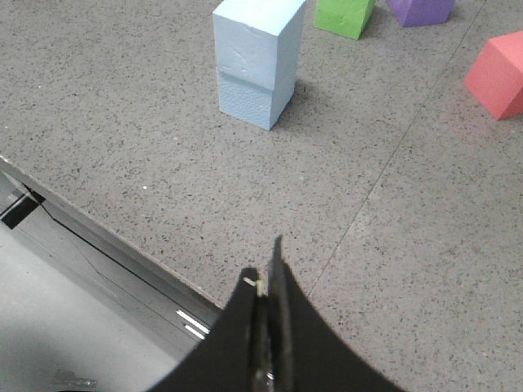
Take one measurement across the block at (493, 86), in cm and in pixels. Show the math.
Real size ≈ 8.0 cm
Opposite edges: (493, 37), (493, 116)
Size in pixels = 116 - 37 = 79 px
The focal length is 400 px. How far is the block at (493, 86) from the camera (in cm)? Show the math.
Distance from the camera = focal length × real size / size in pixels = 400 × 8.0 / 79 = 40.5 cm
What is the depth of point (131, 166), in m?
0.386
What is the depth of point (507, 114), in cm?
43.1
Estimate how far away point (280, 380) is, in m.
0.080
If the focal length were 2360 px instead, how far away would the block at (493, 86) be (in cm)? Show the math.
Distance from the camera = focal length × real size / size in pixels = 2360 × 8.0 / 79 = 239.0 cm
